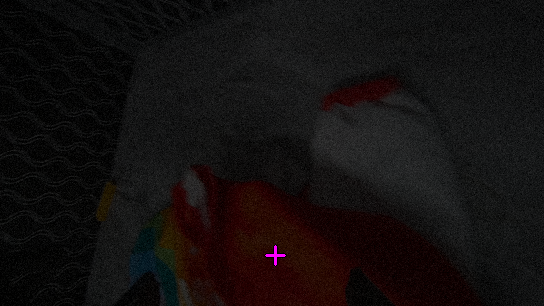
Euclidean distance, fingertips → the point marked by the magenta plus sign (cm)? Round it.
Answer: 15 centimetres.
